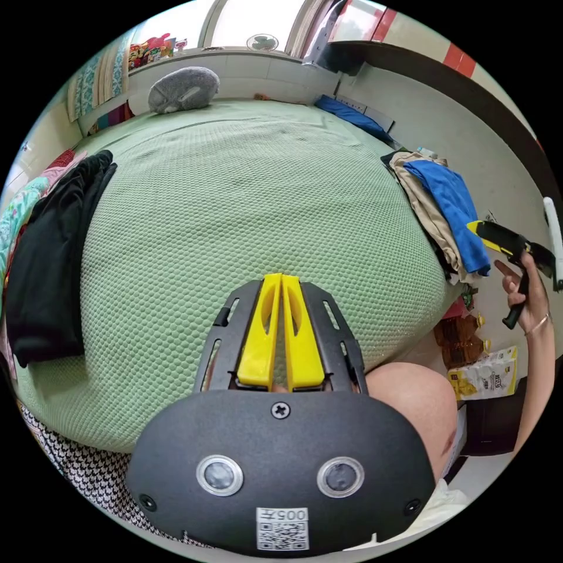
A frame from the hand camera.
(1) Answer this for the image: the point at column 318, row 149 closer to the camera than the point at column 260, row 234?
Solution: No
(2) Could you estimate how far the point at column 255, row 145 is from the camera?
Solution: 27.2 cm
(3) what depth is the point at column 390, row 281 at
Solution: 18.5 cm
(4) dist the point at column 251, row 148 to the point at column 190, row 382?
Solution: 39.0 cm
